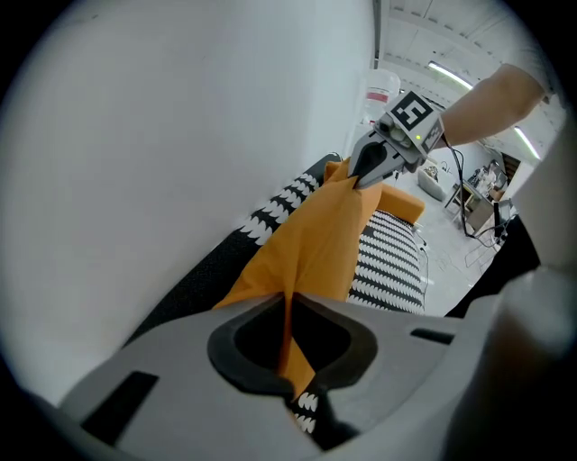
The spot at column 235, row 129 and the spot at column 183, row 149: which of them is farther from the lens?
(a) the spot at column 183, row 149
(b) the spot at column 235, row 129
(b)
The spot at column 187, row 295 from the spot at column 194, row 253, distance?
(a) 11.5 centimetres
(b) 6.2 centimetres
(b)
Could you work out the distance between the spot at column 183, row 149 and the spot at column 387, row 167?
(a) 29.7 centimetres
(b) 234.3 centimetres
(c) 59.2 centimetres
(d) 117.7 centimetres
(a)
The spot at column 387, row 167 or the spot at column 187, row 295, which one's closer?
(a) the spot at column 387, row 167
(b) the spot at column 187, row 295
(b)
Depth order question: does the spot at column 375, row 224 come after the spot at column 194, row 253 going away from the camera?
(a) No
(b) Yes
(b)
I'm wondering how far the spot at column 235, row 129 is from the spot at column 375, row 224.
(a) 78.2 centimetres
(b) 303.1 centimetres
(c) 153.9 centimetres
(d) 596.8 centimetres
(a)
